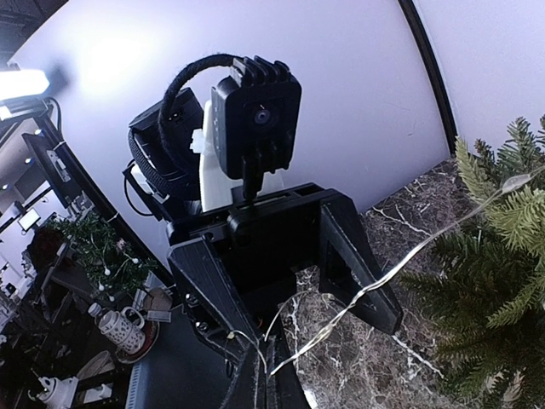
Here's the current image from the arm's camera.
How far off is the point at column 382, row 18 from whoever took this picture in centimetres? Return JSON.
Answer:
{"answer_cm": 64.6}
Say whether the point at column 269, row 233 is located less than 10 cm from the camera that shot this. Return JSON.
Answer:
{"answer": false}
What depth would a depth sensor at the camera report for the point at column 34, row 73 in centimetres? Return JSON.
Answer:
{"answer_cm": 47.1}
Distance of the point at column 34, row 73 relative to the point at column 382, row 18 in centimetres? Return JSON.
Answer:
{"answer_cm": 89.3}
